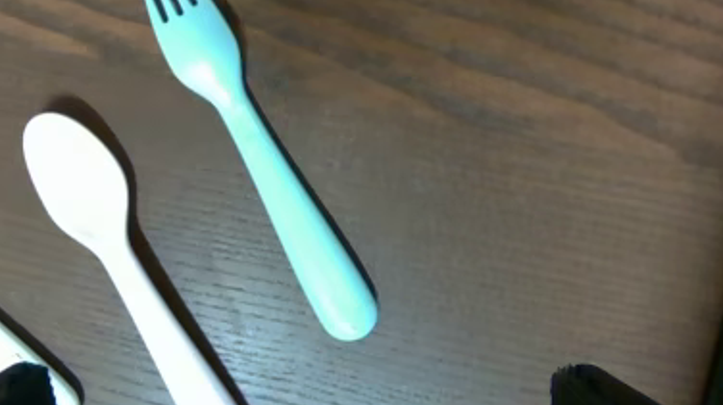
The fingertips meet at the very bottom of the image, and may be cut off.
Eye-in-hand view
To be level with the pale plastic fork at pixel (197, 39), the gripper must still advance 6.1 in.
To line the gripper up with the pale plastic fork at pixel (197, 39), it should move 1.4 in to the left and 0.7 in up.
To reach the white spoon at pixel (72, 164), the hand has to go left.
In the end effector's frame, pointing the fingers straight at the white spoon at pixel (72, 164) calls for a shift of 3.3 in to the left and 1.0 in down.
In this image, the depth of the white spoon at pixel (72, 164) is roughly 9.2 in.
